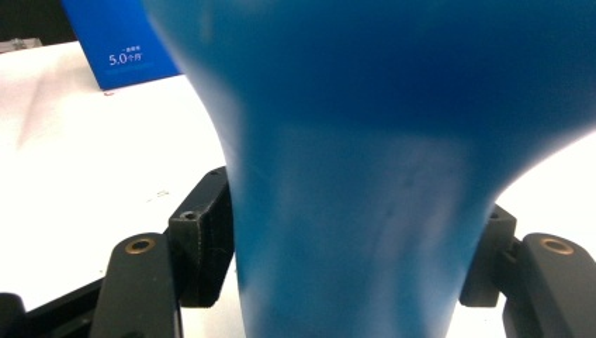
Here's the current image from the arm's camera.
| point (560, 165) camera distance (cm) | 22.9 |
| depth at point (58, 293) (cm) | 15.6 |
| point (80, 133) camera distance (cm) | 27.0 |
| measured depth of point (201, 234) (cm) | 7.2 |
